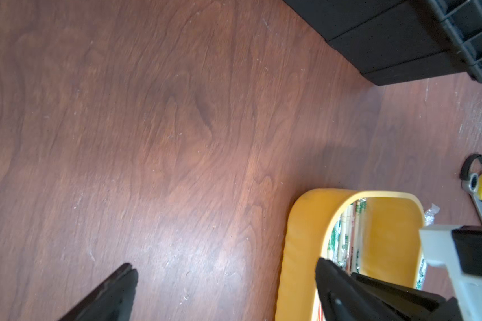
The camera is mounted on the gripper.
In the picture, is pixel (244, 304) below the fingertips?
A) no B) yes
B)
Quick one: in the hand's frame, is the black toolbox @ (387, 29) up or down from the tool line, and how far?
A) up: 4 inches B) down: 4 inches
A)
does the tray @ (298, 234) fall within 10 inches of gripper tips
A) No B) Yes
B)
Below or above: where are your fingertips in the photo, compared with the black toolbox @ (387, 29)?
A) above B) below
B)
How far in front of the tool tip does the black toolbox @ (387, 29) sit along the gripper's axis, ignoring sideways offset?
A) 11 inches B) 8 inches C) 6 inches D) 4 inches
C)
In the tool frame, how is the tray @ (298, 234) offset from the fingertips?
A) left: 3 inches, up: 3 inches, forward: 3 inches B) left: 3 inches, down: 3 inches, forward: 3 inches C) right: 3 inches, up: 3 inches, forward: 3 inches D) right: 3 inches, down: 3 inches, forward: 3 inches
D)
